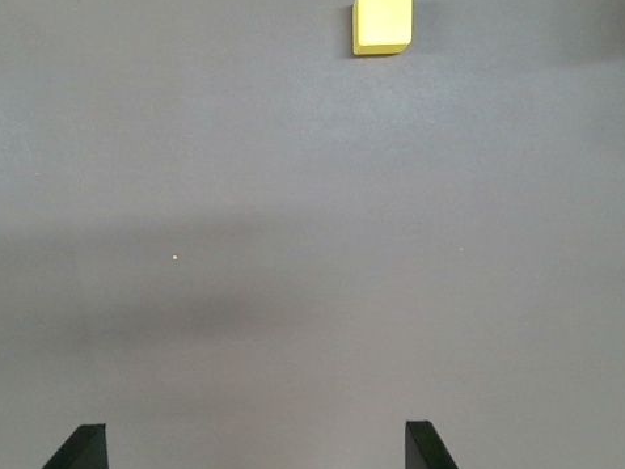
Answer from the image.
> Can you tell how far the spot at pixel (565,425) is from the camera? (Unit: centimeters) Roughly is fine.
59 cm.
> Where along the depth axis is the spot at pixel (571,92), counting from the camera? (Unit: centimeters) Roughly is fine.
53 cm.
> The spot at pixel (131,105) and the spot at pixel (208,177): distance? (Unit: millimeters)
109 mm.
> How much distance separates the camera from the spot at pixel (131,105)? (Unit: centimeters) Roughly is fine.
52 cm.
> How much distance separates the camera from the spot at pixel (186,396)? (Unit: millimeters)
576 mm.
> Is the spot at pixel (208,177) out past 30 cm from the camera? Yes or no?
Yes.
